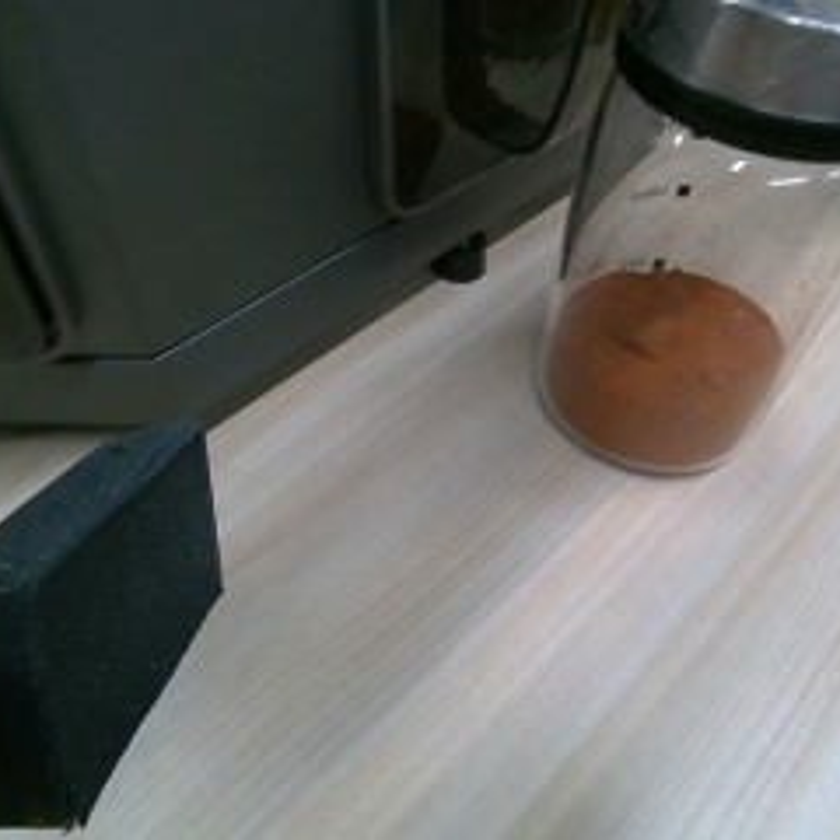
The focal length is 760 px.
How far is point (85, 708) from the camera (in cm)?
6.9
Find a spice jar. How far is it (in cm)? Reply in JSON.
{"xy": [768, 103], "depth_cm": 11.7}
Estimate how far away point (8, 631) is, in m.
0.061
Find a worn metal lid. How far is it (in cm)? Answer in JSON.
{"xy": [824, 68], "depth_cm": 11.2}
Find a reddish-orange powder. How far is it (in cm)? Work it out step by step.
Position in the image: (666, 344)
Endpoints: (557, 315), (751, 412)
Span in the image = sqrt((751 - 557)^2 + (412 - 315)^2) = 217 px
True span: about 4.9 cm
Distance = focal length * true span / span in the image = 760 * 4.9 / 217 = 17.2 cm
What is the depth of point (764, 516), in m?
0.192
